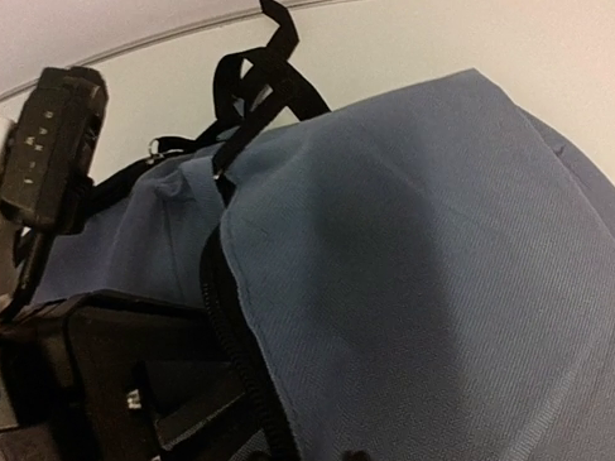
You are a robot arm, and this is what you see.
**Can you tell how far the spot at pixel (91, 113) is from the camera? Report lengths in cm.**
approx. 12.4 centimeters

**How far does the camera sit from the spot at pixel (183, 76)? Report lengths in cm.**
approx. 44.3 centimeters

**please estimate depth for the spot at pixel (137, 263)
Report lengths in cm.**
approx. 21.1 centimeters

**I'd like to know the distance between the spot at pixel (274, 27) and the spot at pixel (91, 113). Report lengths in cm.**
approx. 37.2 centimeters

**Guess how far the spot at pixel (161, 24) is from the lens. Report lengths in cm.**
approx. 50.7 centimeters

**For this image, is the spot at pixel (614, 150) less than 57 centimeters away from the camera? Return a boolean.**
true

